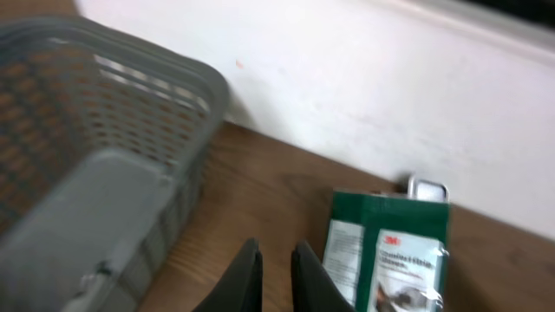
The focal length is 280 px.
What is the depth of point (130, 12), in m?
0.547
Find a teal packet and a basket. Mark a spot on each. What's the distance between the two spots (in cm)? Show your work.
Teal packet: at (386, 254), depth ~ 31.9 cm
Basket: at (113, 104), depth ~ 46.3 cm
Offset across the image ~ 44.3 cm
Depth offset = 46.3 - 31.9 = 14.4 cm
Distance = sqrt(offset across the image**2 + depth offset**2) = sqrt(44.3**2 + 14.4**2) = 46.6 cm
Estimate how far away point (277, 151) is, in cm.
66.5
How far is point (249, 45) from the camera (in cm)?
52.5
